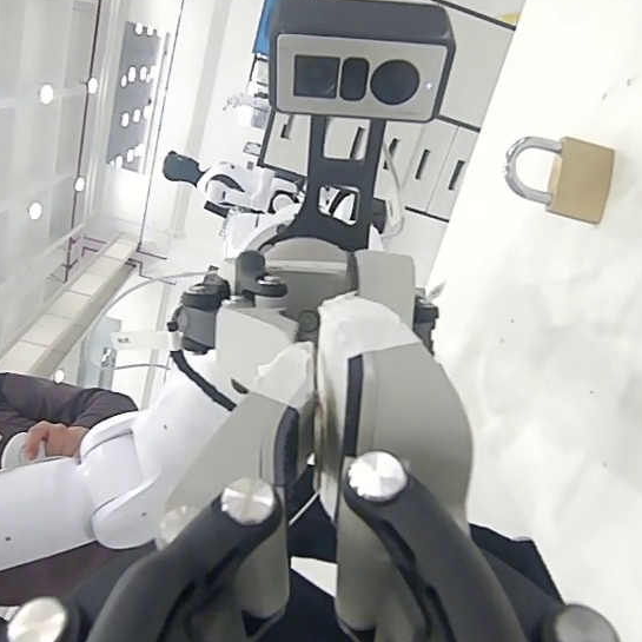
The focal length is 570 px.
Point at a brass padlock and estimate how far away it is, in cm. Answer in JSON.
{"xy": [580, 181], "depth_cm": 32.4}
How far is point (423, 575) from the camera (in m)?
0.075
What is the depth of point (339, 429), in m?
0.105
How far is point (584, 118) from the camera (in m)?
0.366
